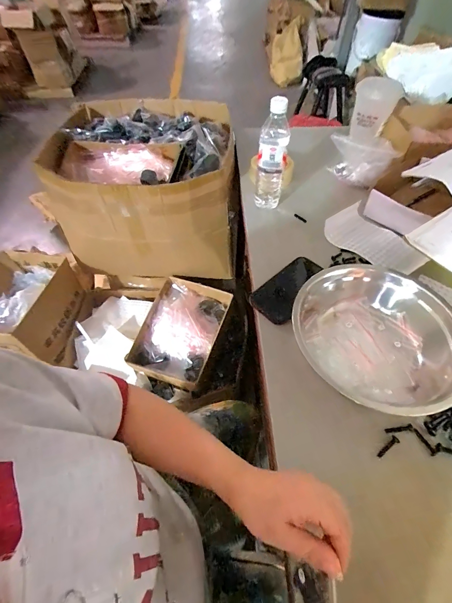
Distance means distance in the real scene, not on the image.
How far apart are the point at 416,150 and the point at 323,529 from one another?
0.844 meters

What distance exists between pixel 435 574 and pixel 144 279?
99.8cm

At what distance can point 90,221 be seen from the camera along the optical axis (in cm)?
82.7

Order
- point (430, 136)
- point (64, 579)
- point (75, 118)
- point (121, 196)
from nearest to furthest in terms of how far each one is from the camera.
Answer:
1. point (64, 579)
2. point (121, 196)
3. point (430, 136)
4. point (75, 118)

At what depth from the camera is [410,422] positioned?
1.403 feet

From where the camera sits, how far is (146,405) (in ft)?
1.239

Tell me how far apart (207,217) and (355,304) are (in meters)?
0.448

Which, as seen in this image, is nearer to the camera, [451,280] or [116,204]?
[451,280]

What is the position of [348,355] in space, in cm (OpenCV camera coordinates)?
(19.8, 8.7, 48.1)

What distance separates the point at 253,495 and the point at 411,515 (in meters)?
0.227

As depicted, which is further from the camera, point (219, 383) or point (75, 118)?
point (75, 118)

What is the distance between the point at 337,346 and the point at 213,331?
19.85 inches

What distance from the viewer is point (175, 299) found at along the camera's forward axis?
1006mm

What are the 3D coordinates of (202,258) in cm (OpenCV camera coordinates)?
(-7.6, -14.0, 96.7)

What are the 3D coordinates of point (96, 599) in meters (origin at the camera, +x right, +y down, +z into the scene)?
(-0.097, 0.224, 0.224)

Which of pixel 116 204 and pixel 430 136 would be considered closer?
pixel 116 204

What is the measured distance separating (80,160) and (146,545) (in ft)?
3.276

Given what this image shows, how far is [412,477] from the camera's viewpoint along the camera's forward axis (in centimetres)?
38.6

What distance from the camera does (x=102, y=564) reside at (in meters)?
0.240

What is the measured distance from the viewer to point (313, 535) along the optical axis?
275mm

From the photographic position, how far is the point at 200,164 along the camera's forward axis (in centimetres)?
82.0

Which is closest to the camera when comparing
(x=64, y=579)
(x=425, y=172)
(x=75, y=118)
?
(x=64, y=579)

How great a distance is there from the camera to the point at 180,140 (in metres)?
0.855
